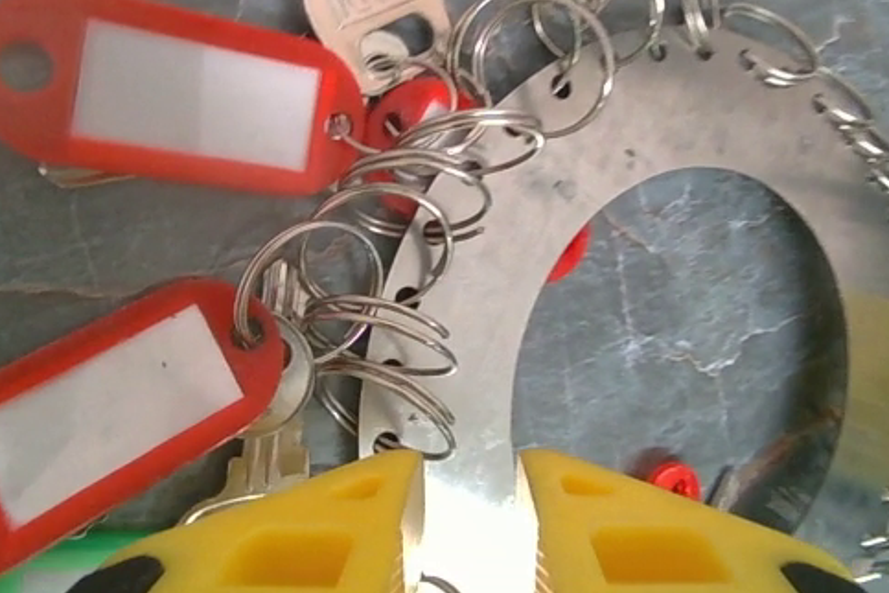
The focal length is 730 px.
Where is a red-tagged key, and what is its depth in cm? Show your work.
Location: (24, 453)
Edge pixels: (32, 354), (113, 505)
Span in the image = sqrt((113 - 32)**2 + (505 - 354)**2) = 171 px
Physical span ~ 2.0 cm
Distance from the camera = focal length * physical span / span in the image = 730 * 2.0 / 171 = 8.5 cm
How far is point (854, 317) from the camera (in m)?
0.168
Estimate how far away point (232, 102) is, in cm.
9.2
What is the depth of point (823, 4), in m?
0.174
